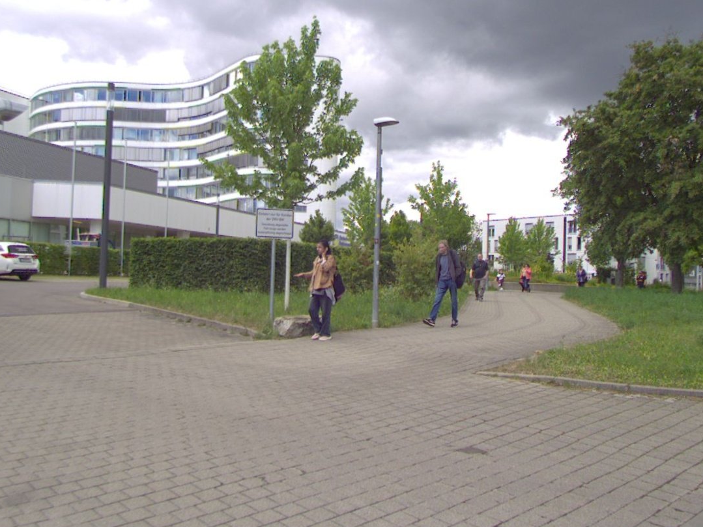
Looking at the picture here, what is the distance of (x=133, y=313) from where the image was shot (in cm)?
1364

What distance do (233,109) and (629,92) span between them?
1871 cm

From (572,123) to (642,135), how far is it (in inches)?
97.8

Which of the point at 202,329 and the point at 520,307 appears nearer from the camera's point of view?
the point at 202,329

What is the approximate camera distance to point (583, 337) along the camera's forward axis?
37.0 feet

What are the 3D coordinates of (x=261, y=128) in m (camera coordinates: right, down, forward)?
(-2.03, -2.92, 14.35)

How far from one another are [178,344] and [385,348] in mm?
3133

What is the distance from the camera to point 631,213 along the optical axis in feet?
82.6

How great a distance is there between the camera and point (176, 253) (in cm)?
1984

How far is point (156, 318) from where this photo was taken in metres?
13.0

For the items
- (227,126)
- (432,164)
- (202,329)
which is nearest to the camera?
(202,329)

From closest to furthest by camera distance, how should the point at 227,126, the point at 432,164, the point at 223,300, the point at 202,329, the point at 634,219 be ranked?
the point at 202,329, the point at 227,126, the point at 223,300, the point at 634,219, the point at 432,164

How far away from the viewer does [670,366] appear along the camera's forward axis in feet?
25.5

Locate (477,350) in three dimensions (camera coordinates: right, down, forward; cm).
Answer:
(180, 120, 945)

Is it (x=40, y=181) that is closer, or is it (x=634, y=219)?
(x=634, y=219)

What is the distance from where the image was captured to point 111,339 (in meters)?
10.3

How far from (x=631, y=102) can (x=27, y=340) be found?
78.6 feet

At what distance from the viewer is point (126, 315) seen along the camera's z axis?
522 inches

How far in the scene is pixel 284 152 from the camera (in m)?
14.5

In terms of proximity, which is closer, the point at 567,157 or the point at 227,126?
the point at 227,126

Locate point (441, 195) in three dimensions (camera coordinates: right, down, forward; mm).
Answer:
(4725, -3533, 34790)

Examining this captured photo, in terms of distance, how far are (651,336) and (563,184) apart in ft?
128

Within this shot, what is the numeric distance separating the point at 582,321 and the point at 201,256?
10.7 m
